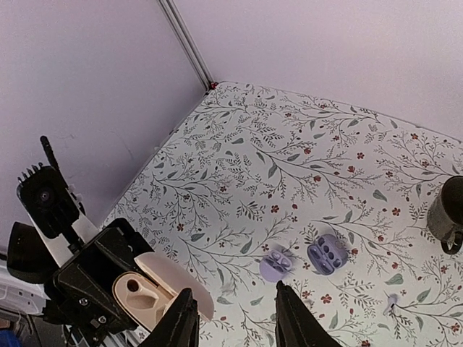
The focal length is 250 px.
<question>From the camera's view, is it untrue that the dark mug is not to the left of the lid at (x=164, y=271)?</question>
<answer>no</answer>
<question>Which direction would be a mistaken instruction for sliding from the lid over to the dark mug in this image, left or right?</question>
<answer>left</answer>
